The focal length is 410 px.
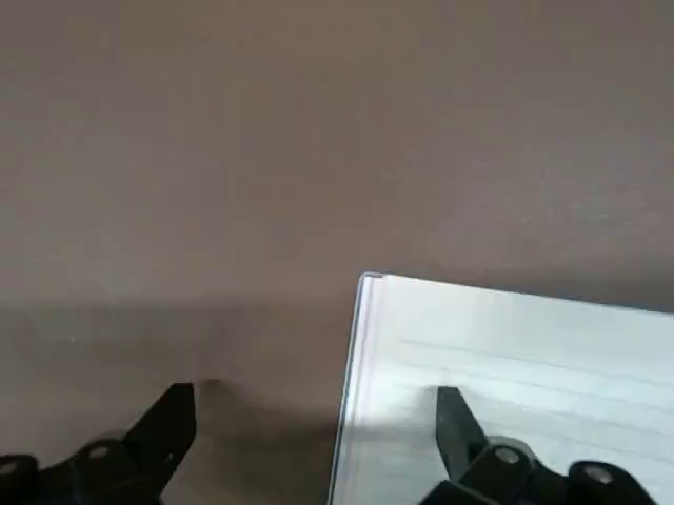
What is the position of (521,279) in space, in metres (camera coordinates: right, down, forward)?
(0.067, 0.008, 0.150)

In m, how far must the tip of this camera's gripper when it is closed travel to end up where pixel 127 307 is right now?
0.079

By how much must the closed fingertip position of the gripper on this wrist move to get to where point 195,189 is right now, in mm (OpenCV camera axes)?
(-47, -77, 1)

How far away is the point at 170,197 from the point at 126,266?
3.2 cm

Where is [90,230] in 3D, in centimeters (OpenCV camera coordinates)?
(-9.7, -1.1, 15.8)

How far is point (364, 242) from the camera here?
0.153 metres

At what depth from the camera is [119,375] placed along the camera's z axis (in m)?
0.155

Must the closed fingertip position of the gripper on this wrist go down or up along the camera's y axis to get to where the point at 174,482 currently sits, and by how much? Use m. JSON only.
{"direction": "down", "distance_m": 0.034}

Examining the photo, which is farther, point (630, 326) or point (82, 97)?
point (82, 97)

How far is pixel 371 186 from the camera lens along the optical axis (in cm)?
15.4

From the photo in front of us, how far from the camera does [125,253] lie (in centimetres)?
15.7

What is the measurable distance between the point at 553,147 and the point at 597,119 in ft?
0.064

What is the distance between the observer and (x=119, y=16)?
0.528 feet

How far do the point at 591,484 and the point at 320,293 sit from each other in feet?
0.318

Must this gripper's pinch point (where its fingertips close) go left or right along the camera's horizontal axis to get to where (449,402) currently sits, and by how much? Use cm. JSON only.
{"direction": "right", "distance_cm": 4.2}

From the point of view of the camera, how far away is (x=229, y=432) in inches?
6.01

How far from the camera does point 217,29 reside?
159mm

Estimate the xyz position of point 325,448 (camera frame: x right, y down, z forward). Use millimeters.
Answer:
(-5, 71, 151)

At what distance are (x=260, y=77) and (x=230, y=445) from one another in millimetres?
141

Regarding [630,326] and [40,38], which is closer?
[630,326]

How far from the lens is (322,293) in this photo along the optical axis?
0.502ft

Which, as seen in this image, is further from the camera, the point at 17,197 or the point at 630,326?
the point at 17,197

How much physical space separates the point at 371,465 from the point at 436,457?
0.077ft

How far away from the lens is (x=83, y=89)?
16.1 cm

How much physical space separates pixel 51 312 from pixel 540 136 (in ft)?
0.653
